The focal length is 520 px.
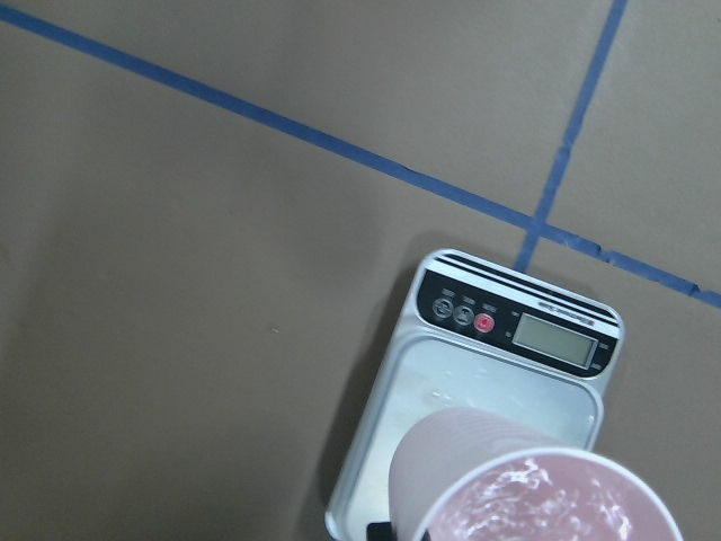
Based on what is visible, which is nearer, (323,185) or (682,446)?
(323,185)

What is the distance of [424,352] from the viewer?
1.106 feet

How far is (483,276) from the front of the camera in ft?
1.13

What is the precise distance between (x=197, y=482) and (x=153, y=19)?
30.5cm

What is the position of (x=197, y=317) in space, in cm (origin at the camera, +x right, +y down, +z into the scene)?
(-10.8, 2.9, 34.7)

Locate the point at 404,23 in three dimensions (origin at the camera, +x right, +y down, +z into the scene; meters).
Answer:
(0.029, -0.167, 0.349)

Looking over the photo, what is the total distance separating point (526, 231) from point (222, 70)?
23.0cm

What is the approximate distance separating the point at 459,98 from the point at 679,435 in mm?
290

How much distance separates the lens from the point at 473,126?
35.5 cm

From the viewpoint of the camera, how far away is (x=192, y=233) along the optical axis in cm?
34.4

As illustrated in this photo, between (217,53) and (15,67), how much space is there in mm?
128

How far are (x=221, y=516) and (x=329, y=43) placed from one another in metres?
0.33

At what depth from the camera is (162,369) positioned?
0.35m

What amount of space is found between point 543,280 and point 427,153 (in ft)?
0.39

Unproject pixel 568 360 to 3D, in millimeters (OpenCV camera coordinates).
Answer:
(139, 58, 351)

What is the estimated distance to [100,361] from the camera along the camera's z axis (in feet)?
1.13

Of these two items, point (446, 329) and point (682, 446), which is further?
point (682, 446)

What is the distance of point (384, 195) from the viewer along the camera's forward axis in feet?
1.16

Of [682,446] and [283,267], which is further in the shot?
[682,446]

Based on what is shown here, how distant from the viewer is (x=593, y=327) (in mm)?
352

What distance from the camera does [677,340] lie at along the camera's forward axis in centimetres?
37.6
